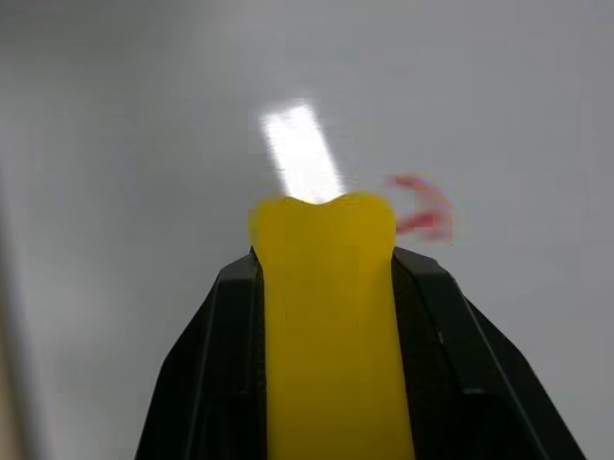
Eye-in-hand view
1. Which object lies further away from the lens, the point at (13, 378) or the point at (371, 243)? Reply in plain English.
The more distant is the point at (13, 378).
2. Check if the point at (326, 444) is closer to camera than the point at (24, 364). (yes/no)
yes
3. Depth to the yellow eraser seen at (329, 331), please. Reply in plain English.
That's 0.080m.
